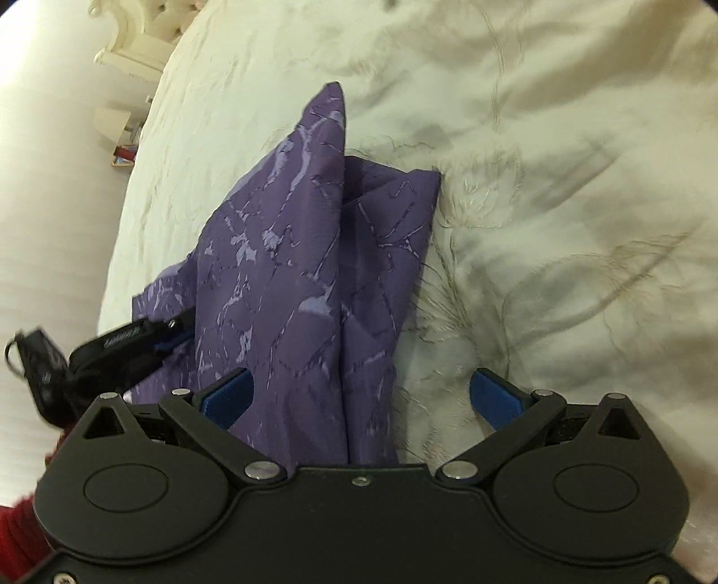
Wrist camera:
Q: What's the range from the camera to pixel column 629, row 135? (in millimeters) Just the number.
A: 81
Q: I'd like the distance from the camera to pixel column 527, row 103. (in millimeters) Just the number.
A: 116
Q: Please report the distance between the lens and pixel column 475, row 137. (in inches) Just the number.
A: 5.4
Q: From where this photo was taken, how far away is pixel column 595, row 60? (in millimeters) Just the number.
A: 87
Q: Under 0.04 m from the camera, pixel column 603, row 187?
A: no
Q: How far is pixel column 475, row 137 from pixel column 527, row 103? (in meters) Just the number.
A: 0.031
